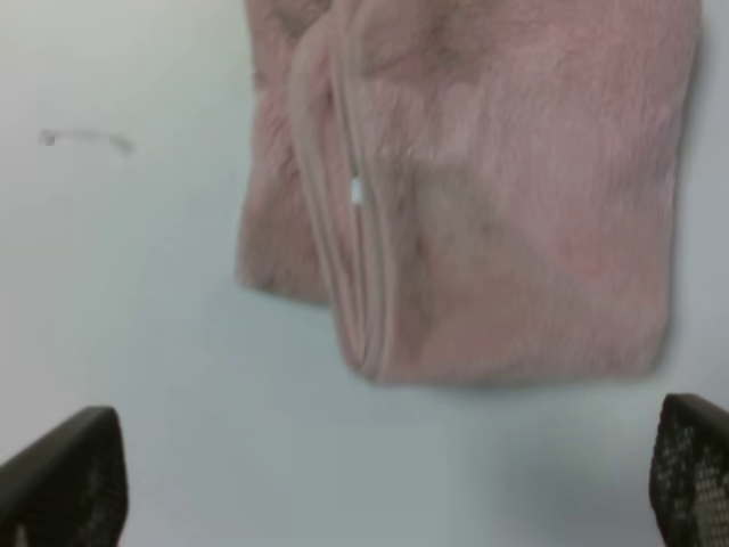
**Question:** What's the depth to the small white tag at column 355, row 189 (cm)?
**Answer:** around 31.2 cm

**Question:** Judging from the image, how far is pixel column 512, row 32 from the small white tag at column 355, row 189 (cm)?
**Answer:** around 9.2 cm

**Question:** Could you tell me how far apart pixel column 467, row 407 and pixel column 562, row 120 really are (cm)?
**Answer:** around 14.6 cm

